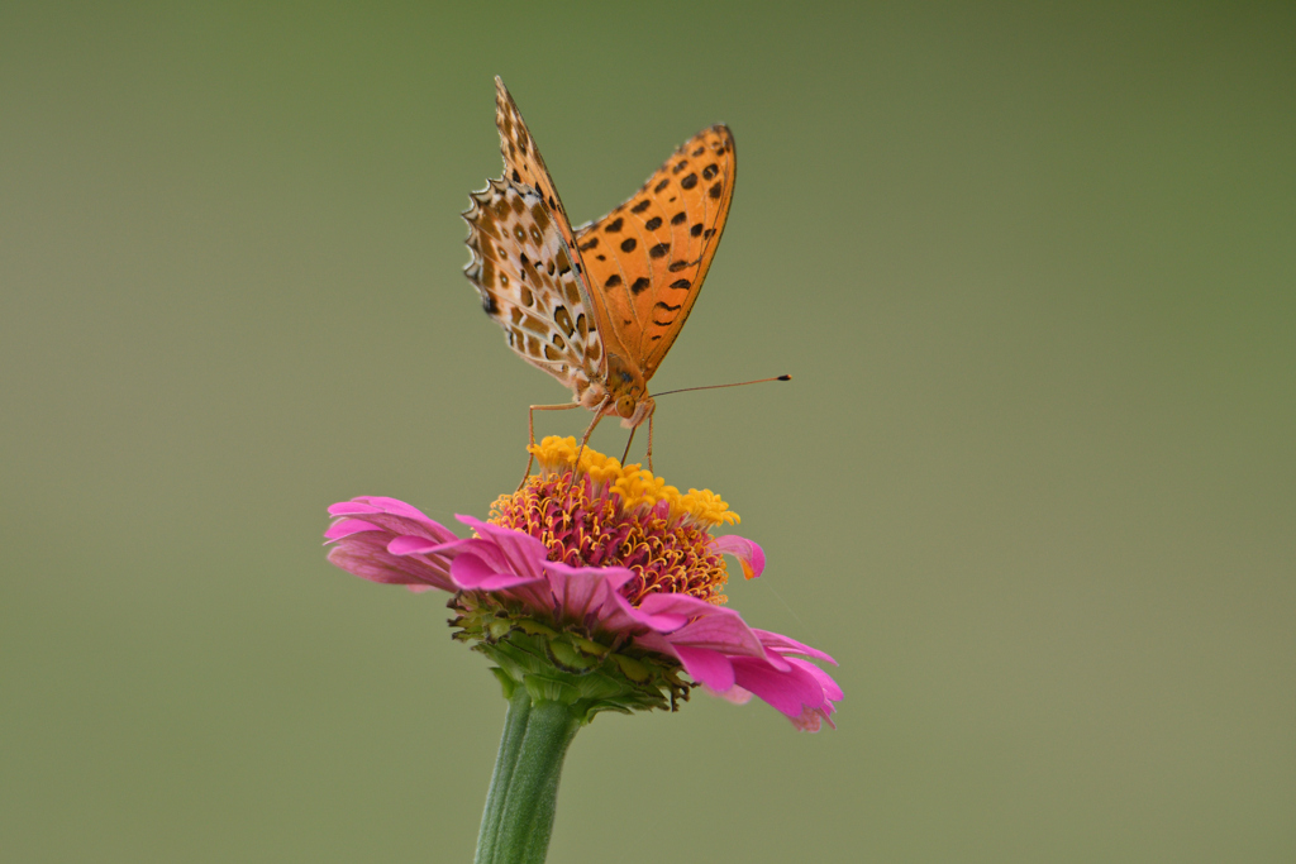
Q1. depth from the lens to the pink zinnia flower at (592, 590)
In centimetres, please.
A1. Maybe 16.2 centimetres.

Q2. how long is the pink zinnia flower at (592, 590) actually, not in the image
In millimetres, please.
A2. around 68 millimetres

